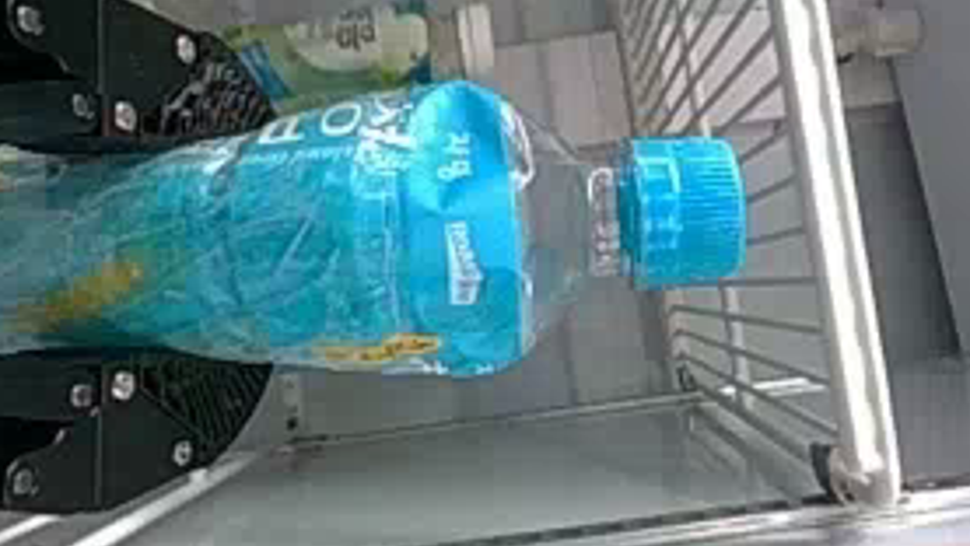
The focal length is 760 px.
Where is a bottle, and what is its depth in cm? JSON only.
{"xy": [376, 239], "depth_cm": 13.2}
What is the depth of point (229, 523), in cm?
34.4
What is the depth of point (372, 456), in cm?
47.1
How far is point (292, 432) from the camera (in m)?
0.543
